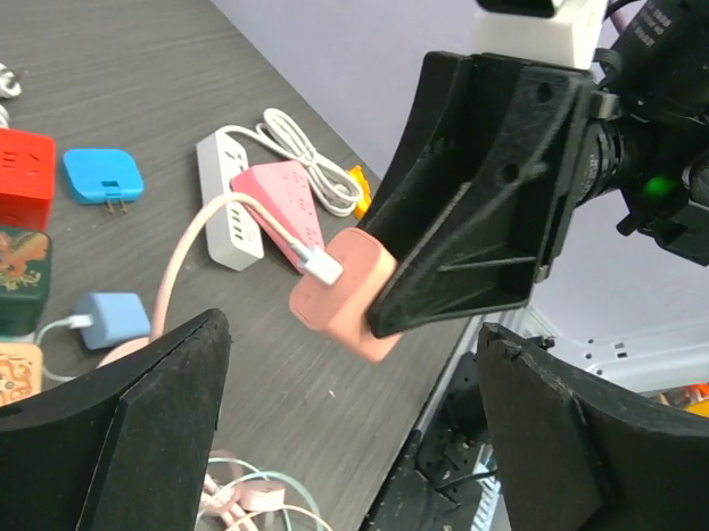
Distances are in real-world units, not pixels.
Straight-line distance, point [522, 271] to point [501, 419]: eleven centimetres.
Point [52, 91] lies at roughly fifty-one centimetres from the camera.
The camera sees point [668, 30] at a depth of twenty-two centimetres.
Between point [346, 298] and point [139, 412], the greater distance from the camera belongs to point [346, 298].
Of point [156, 157] and point [501, 419], the camera is farther from point [156, 157].
Point [522, 271] appears at a camera distance of twenty-two centimetres.
The direct distance between point [139, 412] and point [52, 91] works out to fifty-five centimetres.
